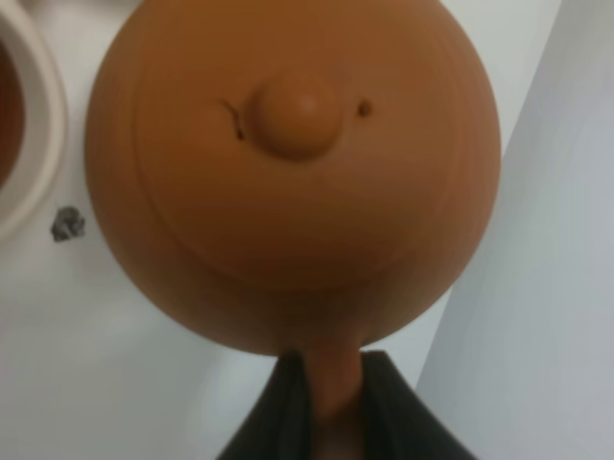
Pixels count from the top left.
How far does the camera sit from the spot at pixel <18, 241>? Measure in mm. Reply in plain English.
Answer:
From the lens, the spot at pixel <18, 241> is about 149mm away.
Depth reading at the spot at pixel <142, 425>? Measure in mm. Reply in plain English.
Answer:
The spot at pixel <142, 425> sits 196mm from the camera.
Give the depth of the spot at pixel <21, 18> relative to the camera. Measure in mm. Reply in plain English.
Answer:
The spot at pixel <21, 18> appears at a camera distance of 102mm.
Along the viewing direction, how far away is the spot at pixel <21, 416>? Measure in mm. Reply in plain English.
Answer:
The spot at pixel <21, 416> is at a depth of 162mm.
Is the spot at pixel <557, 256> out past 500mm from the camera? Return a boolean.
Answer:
False
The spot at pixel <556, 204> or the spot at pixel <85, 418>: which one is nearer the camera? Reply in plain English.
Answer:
Between the spot at pixel <556, 204> and the spot at pixel <85, 418>, the lens is nearest to the spot at pixel <85, 418>.
